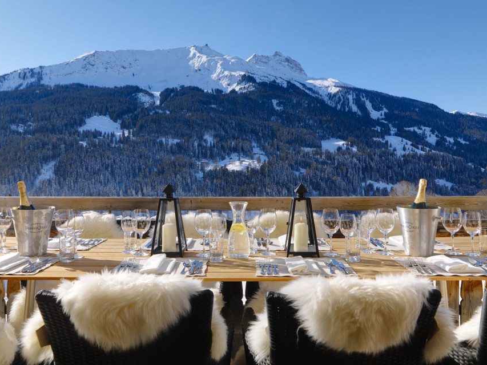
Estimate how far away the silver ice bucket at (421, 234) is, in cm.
143.8
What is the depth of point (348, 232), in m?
1.427
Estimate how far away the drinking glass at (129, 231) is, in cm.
152.8
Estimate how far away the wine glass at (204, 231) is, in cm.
145.4
